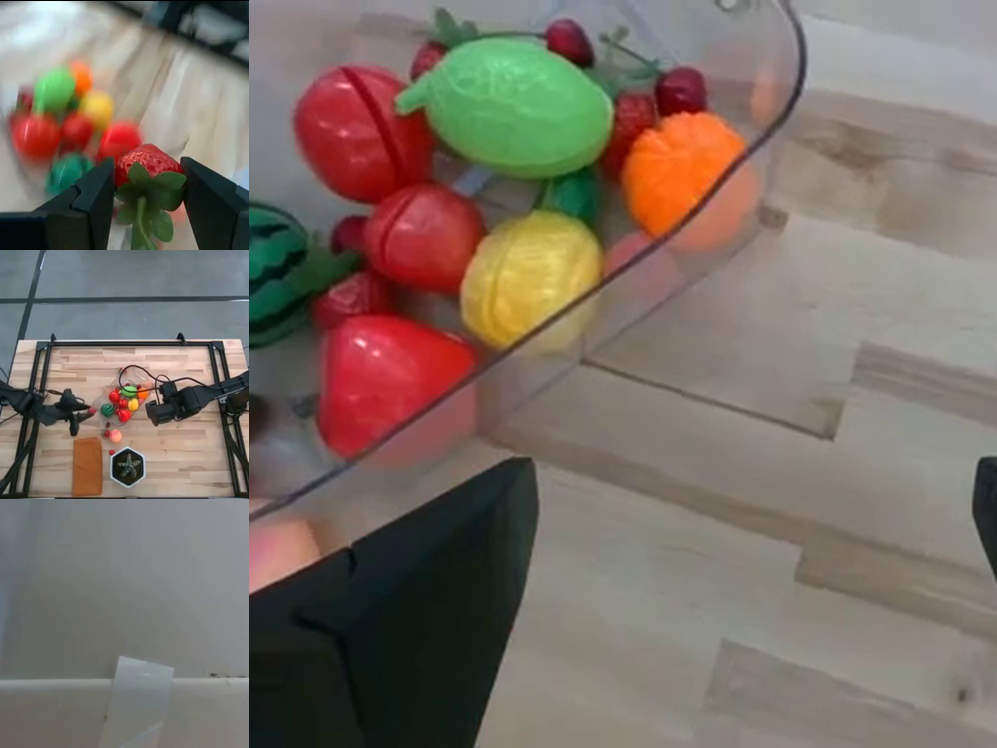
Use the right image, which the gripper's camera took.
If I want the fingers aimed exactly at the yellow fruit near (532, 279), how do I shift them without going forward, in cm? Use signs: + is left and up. +7.7, +0.0
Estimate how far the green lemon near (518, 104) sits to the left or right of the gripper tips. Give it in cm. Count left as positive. +8.0
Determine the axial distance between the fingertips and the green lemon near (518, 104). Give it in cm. 16.1
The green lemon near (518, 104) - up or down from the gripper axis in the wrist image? up
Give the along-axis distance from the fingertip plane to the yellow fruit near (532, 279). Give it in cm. 14.8
